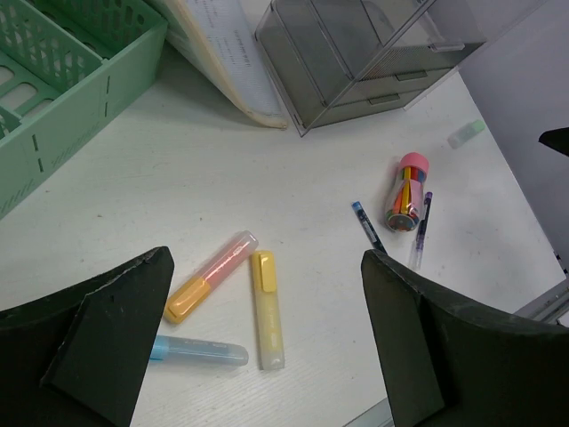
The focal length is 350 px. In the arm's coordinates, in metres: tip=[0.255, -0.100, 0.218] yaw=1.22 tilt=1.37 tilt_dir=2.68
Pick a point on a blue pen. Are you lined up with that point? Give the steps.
Blue pen: pixel (169, 347)
Going straight down, the gripper lands at: (170, 321)
Offset right in the picture ~ 0.000 m
Offset up in the picture ~ -0.021 m
Picture right, in the arm's axes = (cos(yaw), sin(yaw)) = (cos(1.22), sin(1.22)) = (0.344, 0.939)
Picture up, in the arm's axes = (-sin(yaw), cos(yaw)) = (-0.939, 0.344)
Move = offset right * picture right + offset up * picture up = 0.000 * (0.344, 0.939) + (-0.021) * (-0.939, 0.344) = (0.020, -0.007) m
Goal = tip + move = (0.255, -0.100) + (0.020, -0.007) = (0.275, -0.107) m
Distance to move = sqrt(0.020**2 + (-0.007)**2) = 0.021 m
Lined up (within 0.02 m)? 0.021 >= 0.02, so no
